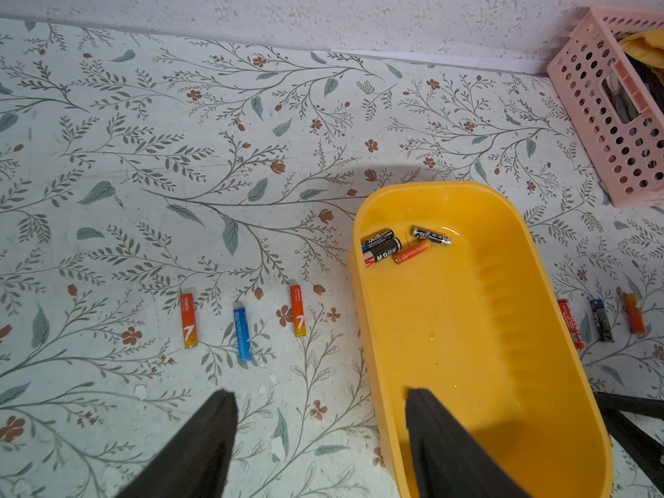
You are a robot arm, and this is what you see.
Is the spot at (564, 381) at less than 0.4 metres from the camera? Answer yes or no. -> Yes.
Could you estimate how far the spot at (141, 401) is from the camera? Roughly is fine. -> About 0.22 metres.
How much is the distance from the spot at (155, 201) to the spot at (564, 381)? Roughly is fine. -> About 0.39 metres.
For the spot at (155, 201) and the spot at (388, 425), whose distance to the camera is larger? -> The spot at (155, 201).
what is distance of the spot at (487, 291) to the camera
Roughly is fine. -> About 0.29 metres.
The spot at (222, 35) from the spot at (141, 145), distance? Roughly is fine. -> About 0.19 metres.
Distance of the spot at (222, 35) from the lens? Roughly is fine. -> About 0.36 metres.
